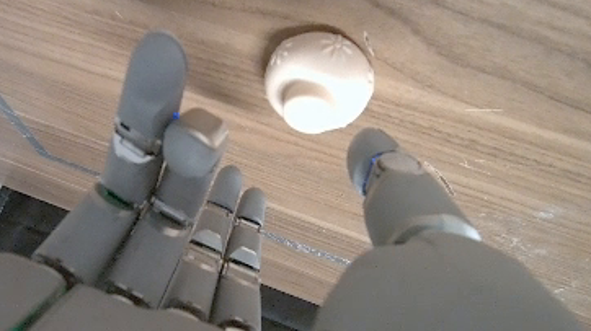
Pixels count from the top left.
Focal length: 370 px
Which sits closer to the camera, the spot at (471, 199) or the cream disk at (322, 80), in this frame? cream disk at (322, 80)
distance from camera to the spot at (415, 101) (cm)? 19.9
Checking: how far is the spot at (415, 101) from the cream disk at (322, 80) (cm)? 5.2
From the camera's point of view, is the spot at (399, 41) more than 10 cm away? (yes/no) yes
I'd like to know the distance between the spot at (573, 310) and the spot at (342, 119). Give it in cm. 30.2
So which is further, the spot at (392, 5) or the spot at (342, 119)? spot at (342, 119)
